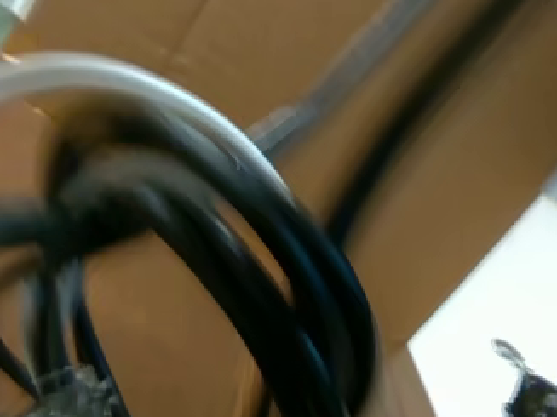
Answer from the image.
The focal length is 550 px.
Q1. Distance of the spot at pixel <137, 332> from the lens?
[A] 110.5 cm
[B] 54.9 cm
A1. [B]

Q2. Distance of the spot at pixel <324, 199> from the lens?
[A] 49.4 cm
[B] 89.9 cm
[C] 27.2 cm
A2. [B]

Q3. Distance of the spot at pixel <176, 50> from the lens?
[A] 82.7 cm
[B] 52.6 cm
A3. [A]

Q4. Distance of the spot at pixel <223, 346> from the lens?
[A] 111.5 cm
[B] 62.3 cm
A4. [B]

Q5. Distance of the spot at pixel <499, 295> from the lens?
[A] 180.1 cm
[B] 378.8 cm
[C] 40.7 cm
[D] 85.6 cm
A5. [D]

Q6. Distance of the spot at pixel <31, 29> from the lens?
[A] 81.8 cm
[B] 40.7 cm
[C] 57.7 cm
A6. [A]

